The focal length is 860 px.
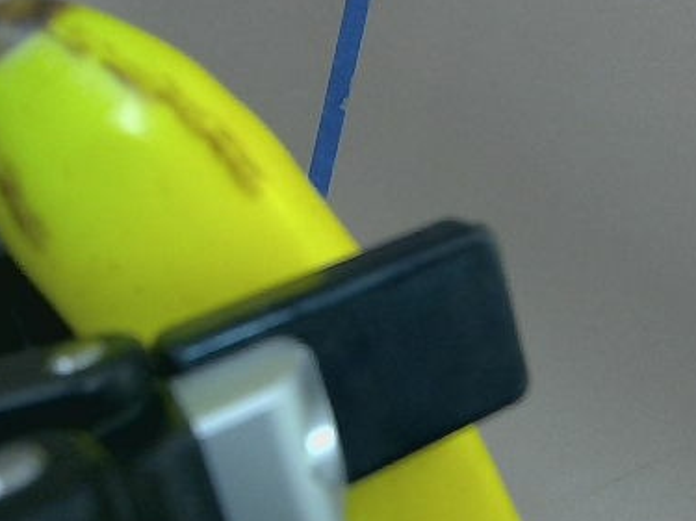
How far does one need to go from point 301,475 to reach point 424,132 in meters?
0.278

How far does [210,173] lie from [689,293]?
0.296 meters

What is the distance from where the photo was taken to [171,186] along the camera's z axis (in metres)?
0.104

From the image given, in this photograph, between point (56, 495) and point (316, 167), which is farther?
point (316, 167)

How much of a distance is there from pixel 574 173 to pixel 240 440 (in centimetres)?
28.6

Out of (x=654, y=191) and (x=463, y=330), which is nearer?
(x=463, y=330)

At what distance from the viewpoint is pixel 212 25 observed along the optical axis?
364mm

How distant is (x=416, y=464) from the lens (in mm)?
119

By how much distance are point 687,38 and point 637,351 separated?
0.131m

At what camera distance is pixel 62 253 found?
106mm

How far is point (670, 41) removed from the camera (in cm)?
33.1

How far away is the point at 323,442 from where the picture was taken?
97 mm

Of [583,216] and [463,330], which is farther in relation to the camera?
[583,216]

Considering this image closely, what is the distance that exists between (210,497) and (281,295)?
0.077 feet

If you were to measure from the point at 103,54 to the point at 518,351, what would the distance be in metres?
0.064

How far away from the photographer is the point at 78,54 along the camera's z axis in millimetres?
104

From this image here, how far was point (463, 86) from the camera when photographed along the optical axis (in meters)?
0.350

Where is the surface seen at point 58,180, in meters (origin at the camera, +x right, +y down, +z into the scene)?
(-0.035, -0.010, 0.103)

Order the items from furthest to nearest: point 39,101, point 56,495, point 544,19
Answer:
point 544,19, point 39,101, point 56,495

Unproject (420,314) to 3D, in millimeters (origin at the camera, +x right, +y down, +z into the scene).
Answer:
(9, 6, 104)

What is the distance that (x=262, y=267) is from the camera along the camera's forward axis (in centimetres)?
10.8

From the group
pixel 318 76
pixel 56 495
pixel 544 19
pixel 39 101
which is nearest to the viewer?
pixel 56 495

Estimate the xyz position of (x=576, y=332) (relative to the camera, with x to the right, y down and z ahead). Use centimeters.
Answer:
(9.7, 3.1, 36.7)
